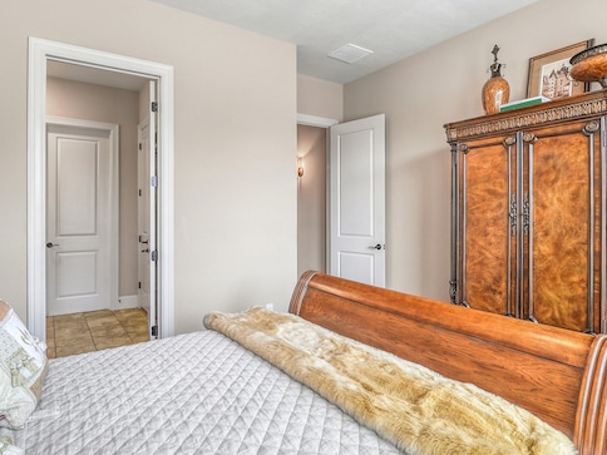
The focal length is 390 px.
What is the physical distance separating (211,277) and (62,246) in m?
2.51

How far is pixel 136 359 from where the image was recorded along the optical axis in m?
1.57

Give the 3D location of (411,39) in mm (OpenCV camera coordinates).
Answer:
(955, -1676, 3503)

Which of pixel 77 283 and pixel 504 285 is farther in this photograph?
pixel 77 283

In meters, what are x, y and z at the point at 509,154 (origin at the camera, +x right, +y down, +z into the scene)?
(1.30, -0.46, 2.54)

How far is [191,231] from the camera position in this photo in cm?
307

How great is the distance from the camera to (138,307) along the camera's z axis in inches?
192

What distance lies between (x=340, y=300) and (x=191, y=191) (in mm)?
1654

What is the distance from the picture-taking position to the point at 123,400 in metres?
1.22

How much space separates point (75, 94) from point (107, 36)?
2.18 meters

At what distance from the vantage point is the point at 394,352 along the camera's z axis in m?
1.67

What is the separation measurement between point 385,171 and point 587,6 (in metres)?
1.95

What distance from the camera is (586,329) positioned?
217 cm

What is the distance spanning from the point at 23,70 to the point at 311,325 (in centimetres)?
243

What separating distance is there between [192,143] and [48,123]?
96.0 inches

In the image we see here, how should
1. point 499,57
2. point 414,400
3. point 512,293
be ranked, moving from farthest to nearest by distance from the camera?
1. point 499,57
2. point 512,293
3. point 414,400

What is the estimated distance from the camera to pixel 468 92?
341 centimetres

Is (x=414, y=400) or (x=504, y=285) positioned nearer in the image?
(x=414, y=400)

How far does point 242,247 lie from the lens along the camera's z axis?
3.36m

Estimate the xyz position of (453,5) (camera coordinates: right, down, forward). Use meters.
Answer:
(1.11, -1.66, 2.96)

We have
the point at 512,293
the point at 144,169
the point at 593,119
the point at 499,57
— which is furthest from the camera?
the point at 144,169

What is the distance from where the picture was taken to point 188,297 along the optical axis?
10.0 ft

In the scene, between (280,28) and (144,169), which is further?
(144,169)
